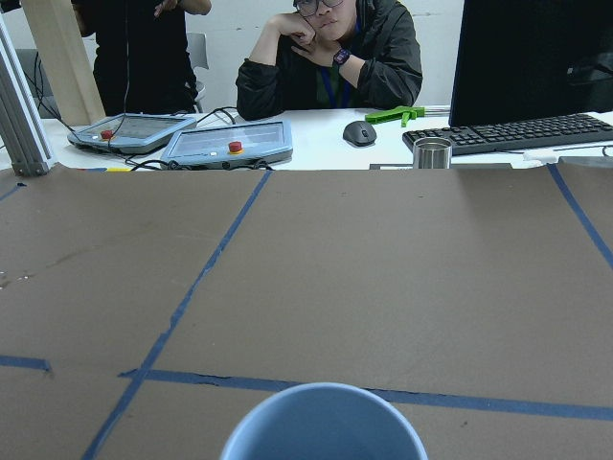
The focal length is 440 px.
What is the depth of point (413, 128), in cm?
110.4
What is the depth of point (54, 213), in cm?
61.5
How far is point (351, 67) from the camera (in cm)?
123.8
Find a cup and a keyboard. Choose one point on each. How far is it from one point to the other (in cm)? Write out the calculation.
Cup: pixel (431, 150), depth: about 66.1 cm
Keyboard: pixel (578, 128), depth: about 96.1 cm
Offset across the image: about 41.6 cm
Depth offset = 96.1 - 66.1 = 30.0 cm
Distance = sqrt(offset across the image^2 + depth offset^2) = sqrt(41.6^2 + 30.0^2) = 51.3 cm
